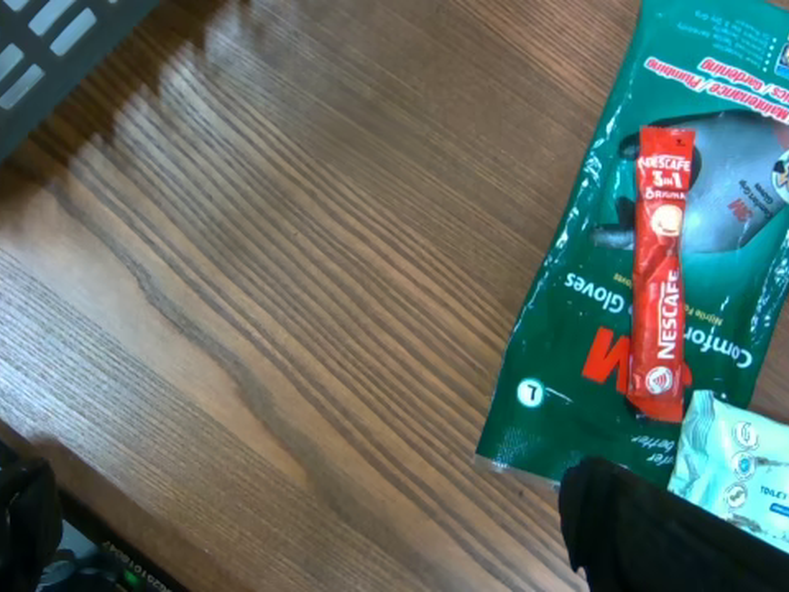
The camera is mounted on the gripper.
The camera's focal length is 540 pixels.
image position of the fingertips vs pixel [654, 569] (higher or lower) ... Higher.
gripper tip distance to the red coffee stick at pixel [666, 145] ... 11 inches.
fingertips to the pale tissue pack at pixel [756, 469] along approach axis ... 5 inches.
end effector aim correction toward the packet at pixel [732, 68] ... Right 9 inches and up 2 inches.
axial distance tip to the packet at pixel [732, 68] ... 10 inches.
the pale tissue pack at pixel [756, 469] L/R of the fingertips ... Right.
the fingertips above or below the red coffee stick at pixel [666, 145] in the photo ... Below.
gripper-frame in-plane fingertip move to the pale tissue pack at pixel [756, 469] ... Right 9 inches and down 5 inches.
